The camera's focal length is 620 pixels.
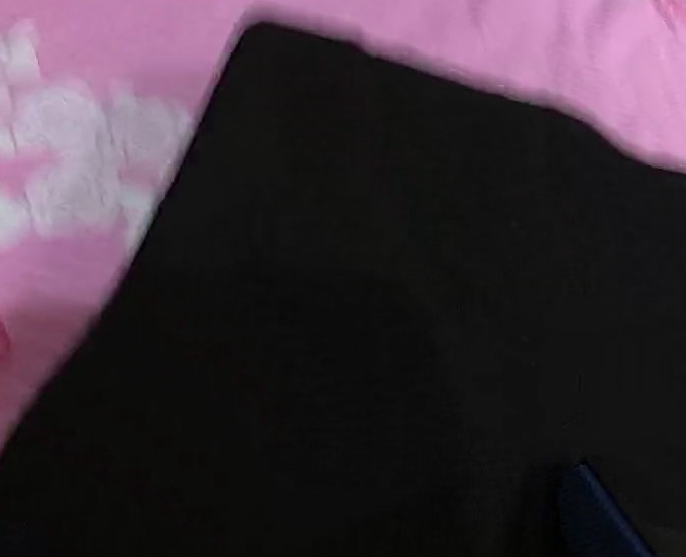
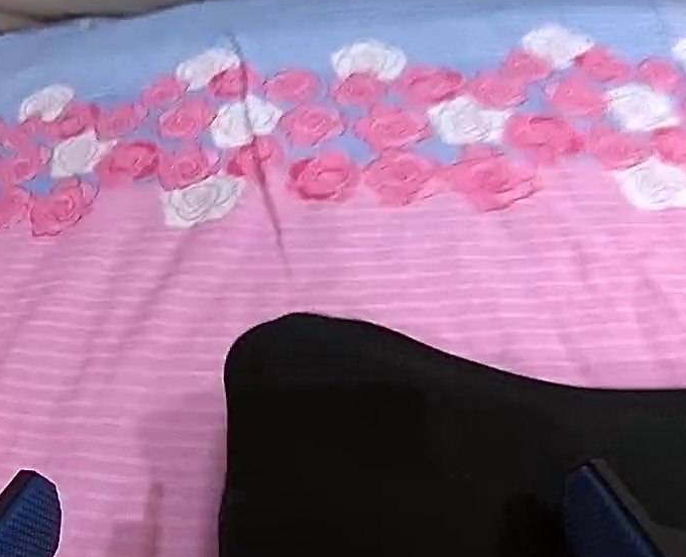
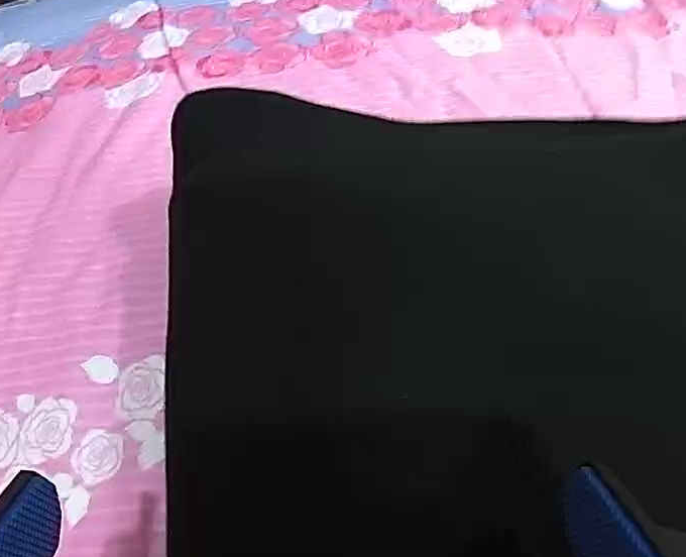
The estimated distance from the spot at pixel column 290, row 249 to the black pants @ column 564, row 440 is 89 mm.
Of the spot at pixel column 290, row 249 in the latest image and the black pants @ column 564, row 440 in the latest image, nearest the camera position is the black pants @ column 564, row 440 in the latest image.
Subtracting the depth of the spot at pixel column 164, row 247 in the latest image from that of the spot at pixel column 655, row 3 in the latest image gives 98 mm.
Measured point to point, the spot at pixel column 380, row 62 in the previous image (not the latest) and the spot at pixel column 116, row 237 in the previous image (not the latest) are 164 mm apart.
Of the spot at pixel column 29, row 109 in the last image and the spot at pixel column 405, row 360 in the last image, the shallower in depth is the spot at pixel column 405, row 360 in the last image.
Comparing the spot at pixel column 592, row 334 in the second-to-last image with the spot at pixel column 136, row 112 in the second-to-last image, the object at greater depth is the spot at pixel column 136, row 112 in the second-to-last image.
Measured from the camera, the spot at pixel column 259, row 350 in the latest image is 154 mm away.
